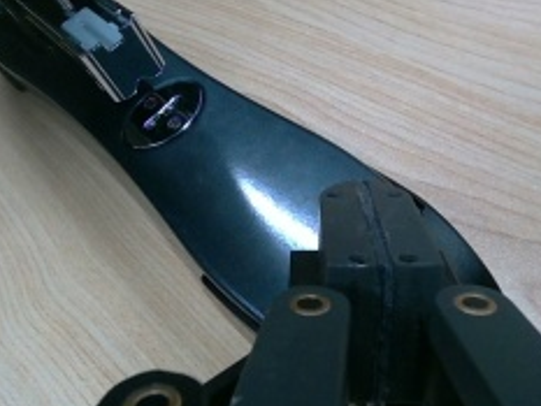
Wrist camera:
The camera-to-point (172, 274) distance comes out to 5.7 inches.
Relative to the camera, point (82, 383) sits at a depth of 5.3 inches.
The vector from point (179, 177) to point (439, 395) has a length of 3.8 inches.
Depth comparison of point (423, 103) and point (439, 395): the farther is point (423, 103).
